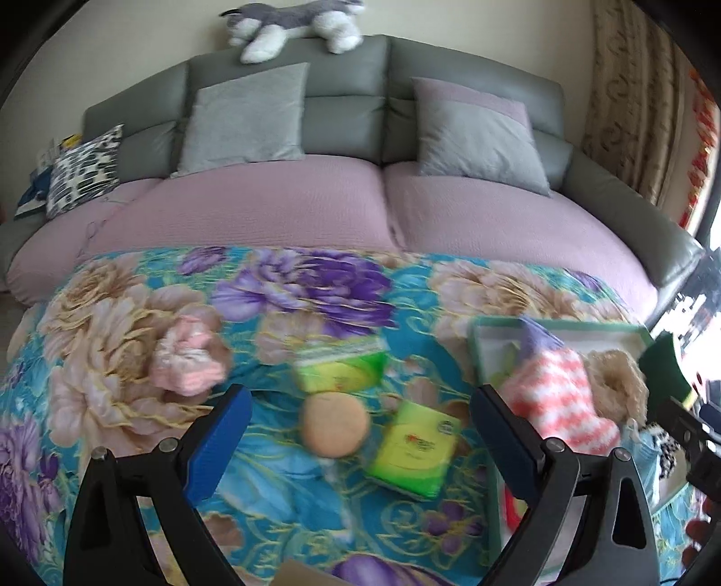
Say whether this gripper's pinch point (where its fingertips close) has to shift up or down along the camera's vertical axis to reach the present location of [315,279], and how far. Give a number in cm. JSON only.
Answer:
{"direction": "up", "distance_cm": 7.0}

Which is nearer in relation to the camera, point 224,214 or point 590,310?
point 590,310

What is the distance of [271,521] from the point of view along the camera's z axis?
0.140 metres

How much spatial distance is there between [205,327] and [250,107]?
2.370 ft

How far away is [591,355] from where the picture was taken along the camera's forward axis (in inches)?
8.55

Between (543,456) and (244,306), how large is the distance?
284mm

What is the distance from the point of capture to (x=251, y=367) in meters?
0.226

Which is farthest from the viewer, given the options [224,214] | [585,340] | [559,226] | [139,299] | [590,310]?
[559,226]

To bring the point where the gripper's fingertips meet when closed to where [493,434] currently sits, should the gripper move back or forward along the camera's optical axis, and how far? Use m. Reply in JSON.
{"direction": "back", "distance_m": 0.044}

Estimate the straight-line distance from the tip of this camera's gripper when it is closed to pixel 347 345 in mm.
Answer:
66

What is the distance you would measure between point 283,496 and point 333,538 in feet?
0.148

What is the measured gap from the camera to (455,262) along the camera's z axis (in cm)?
35.7

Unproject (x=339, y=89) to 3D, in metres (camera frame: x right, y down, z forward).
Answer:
(-0.065, -0.742, 0.708)

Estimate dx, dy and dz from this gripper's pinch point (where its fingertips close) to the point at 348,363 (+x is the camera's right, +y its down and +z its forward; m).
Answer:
(-0.007, 0.002, 0.056)

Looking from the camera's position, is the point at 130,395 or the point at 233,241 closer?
the point at 130,395

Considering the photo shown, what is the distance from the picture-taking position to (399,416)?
0.182 m

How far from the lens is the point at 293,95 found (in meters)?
0.627

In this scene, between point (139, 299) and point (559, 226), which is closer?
point (139, 299)

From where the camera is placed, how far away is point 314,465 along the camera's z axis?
17.2cm

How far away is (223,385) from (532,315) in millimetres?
339

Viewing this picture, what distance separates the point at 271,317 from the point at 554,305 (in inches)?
13.71

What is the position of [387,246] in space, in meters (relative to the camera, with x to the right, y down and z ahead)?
(0.045, -0.102, 0.434)

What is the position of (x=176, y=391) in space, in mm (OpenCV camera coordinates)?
(-142, 63, 174)

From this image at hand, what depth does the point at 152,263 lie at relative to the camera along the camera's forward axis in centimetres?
32.3

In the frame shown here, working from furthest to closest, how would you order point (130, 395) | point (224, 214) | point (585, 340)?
point (224, 214)
point (585, 340)
point (130, 395)

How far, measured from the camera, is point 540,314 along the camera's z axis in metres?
0.287

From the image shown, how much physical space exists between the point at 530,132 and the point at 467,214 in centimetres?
54.7
